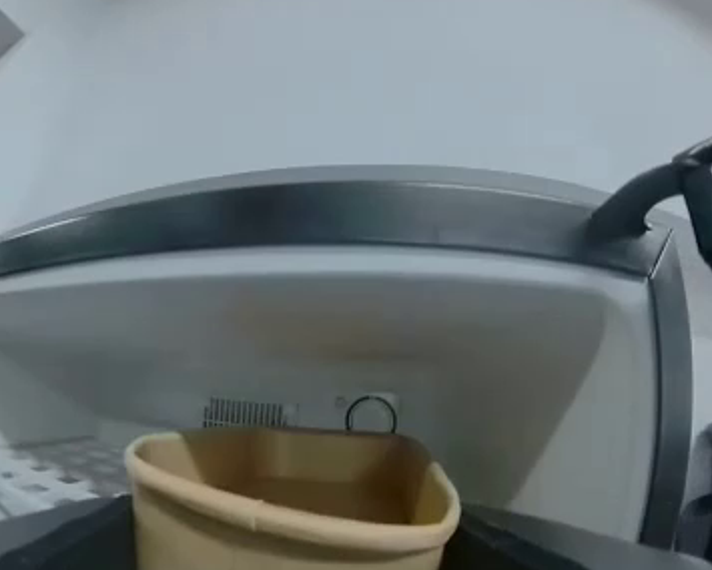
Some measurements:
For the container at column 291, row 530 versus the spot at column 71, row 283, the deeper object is the spot at column 71, row 283.
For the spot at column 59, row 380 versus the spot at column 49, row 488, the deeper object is the spot at column 59, row 380.
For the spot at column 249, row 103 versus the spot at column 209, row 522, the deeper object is the spot at column 249, row 103.
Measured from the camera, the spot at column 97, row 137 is 19.3 inches away.
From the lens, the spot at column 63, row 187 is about 17.8 inches away.
